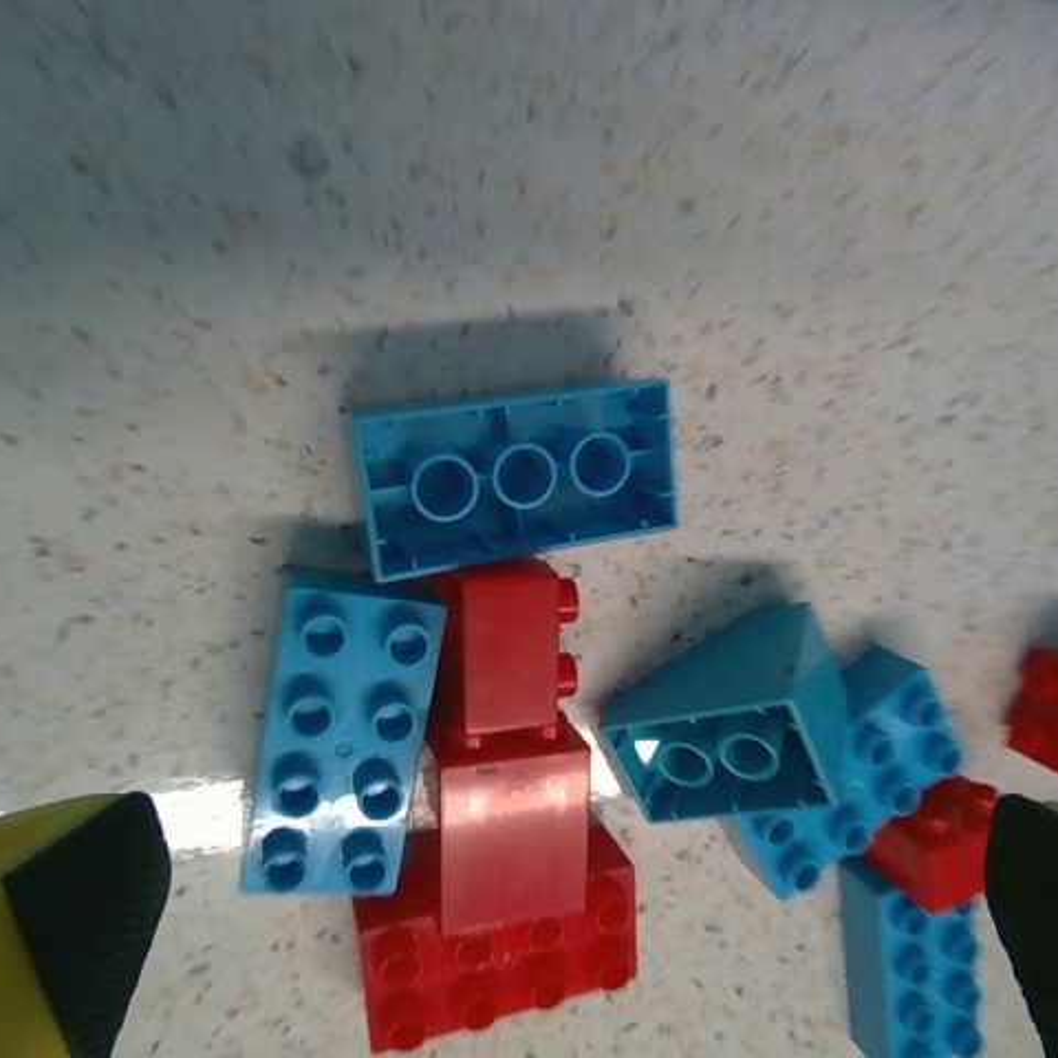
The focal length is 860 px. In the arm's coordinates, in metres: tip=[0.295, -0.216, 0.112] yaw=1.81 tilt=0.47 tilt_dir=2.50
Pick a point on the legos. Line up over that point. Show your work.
Legos: at (514, 472)
Where the gripper would land: (426, 630)
Gap right in the image ≈ 0.020 m
Gap up in the image ≈ 0.030 m
Image right, in the arm's axes = (cos(yaw), sin(yaw)) = (cos(1.81), sin(1.81)) = (-0.237, 0.972)
Image up, in the arm's axes = (-sin(yaw), cos(yaw)) = (-0.972, -0.237)
Move = gap right * image right + gap up * image up = 0.020 * (-0.237, 0.972) + 0.030 * (-0.972, -0.237) = (-0.034, 0.012) m
Target = tip + move = (0.295, -0.216) + (-0.034, 0.012) = (0.261, -0.204) m
Distance to move = sqrt((-0.034)^2 + 0.012^2) = 0.036 m
Lined up already (within 0.02 m)? 0.036 >= 0.02, so no
